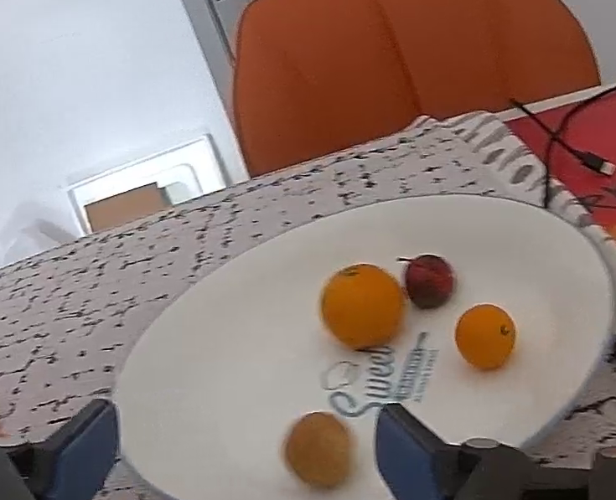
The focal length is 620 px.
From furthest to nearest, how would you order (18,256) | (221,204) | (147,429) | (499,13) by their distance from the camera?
(18,256), (499,13), (221,204), (147,429)

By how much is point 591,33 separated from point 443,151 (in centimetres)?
104.3

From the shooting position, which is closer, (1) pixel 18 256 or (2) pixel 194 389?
(2) pixel 194 389

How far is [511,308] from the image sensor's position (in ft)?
0.855

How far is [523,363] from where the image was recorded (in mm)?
230

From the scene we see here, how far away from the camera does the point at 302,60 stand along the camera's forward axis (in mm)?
762

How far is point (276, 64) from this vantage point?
2.464ft

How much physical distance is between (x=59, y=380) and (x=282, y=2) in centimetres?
60.6

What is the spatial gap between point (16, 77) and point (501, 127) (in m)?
1.647

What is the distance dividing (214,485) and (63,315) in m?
0.267

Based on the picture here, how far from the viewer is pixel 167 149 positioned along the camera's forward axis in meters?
1.794

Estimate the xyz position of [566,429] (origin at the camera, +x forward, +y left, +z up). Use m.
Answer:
(0.207, -0.095, -0.064)

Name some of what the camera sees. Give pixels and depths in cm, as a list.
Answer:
- smaller orange [484,333]: 23.4 cm
- dull yellow-brown fruit [317,450]: 20.7 cm
- plate [225,313]: 31.1 cm
- dark red fruit [429,279]: 28.5 cm
- orange chair [409,54]: 80.4 cm

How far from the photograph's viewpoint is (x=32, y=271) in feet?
1.816

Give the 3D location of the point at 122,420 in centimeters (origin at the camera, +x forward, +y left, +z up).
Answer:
(22.9, 7.1, -6.6)

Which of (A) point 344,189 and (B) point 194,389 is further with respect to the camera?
(A) point 344,189

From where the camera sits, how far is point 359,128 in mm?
780

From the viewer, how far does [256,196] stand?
1.738ft
